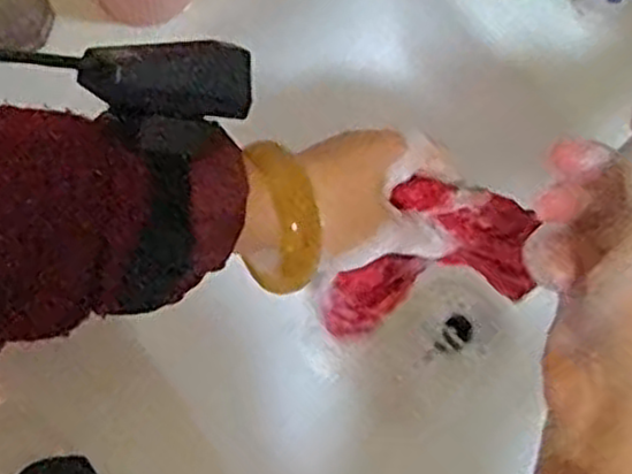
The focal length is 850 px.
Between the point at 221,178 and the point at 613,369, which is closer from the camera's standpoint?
the point at 613,369

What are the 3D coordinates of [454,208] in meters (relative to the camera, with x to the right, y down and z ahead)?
(0.067, -0.014, 0.433)

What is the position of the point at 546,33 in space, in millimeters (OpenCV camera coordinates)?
(141, -127, 544)

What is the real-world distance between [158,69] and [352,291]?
227 millimetres

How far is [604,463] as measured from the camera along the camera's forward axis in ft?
0.920

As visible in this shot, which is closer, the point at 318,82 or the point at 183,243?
the point at 183,243

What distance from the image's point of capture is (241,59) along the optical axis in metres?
0.368

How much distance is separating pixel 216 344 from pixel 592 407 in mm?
295

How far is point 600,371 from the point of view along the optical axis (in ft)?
0.943

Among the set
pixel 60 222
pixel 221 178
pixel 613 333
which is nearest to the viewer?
pixel 613 333

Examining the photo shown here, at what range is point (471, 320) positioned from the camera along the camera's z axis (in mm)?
616

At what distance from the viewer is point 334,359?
577mm

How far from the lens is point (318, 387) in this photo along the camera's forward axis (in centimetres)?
56.7

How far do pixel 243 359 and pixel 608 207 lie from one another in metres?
0.281

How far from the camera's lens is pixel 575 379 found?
297 mm

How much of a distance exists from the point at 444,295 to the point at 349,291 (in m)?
0.114

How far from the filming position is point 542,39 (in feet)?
1.792

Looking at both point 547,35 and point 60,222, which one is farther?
point 547,35

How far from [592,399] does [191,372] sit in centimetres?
28.9

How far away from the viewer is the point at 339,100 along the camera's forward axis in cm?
57.9

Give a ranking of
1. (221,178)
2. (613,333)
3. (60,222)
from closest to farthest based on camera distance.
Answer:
(613,333)
(60,222)
(221,178)

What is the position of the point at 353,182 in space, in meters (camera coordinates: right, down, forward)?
(0.016, -0.026, 0.399)

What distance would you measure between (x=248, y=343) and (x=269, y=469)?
80 mm
